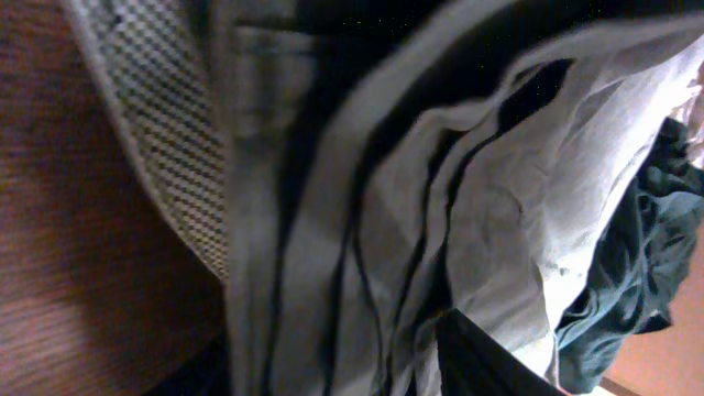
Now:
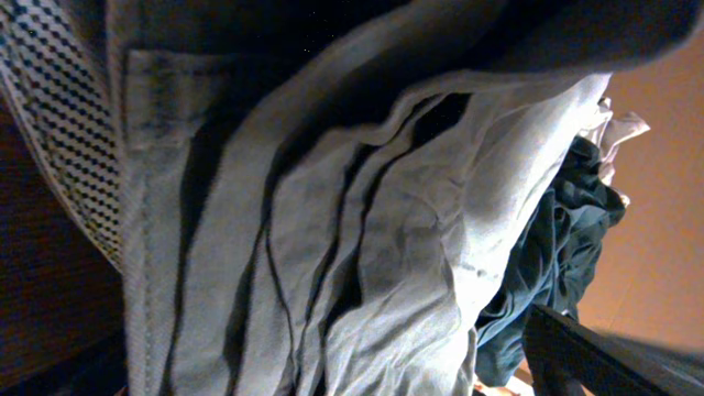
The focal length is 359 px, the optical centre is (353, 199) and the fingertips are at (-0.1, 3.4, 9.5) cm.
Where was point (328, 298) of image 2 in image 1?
[415, 300]
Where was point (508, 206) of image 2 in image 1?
[594, 195]
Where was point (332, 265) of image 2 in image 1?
[420, 264]
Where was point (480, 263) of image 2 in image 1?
[563, 260]
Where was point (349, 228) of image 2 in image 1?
[435, 223]
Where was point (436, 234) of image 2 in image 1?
[520, 229]
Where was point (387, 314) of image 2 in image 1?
[473, 313]
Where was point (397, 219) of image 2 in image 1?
[481, 213]
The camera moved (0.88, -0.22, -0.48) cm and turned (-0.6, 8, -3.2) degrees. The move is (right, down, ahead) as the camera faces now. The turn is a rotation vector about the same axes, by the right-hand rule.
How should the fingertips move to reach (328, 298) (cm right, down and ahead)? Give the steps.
In image 1: (415, 300)
Lens distortion: small
Corrected for the turn = (415, 300) rotated by (0.6, -8, 3.2) degrees = (359, 297)
Disparity in x = 359 - 328 = 31 px
Pixels from centre = 359 - 353 = 6 px
Depth = (focal length · move right - pixels from centre · move ahead) / disparity = (359 · 0.88 - 6 · (-0.48)) / 31 = (315.92 - (-2.88)) / 31 = 318.8 / 31 = 10.3 cm
Right of the camera = (x - centre x) · depth / focal length = (328 - 353) · 10.3 / 359 = -0.7 cm
Down from the camera = (y - centre y) · depth / focal length = (298 - 199) · 10.3 / 359 = 2.8 cm
From the fingertips = (right, down, depth) - fingertips = (-0.7, 2.8, 10.3) - (-0.1, 3.4, 9.5) = (-0.6, -0.6, 0.8) cm
Between the fingers? maybe
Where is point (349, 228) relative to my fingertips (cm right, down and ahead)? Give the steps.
In image 1: (435, 223)
Lens distortion: small
Corrected for the turn = (435, 223) rotated by (0.6, -8, 3.2) degrees = (382, 222)
Disparity in x = 382 - 349 = 33 px
Pixels from centre = 382 - 353 = 29 px
Depth = (focal length · move right - pixels from centre · move ahead) / disparity = (359 · 0.88 - 29 · (-0.48)) / 33 = (315.92 - (-13.92)) / 33 = 329.84 / 33 = 10.0 cm
Right of the camera = (x - centre x) · depth / focal length = (349 - 353) · 10.0 / 359 = -0.1 cm
Down from the camera = (y - centre y) · depth / focal length = (228 - 199) · 10.0 / 359 = 0.8 cm
From the fingertips = (right, down, depth) - fingertips = (-0.1, 0.8, 10.0) - (-0.1, 3.4, 9.5) = (0.0, -2.6, 0.5) cm
Between the fingers? no
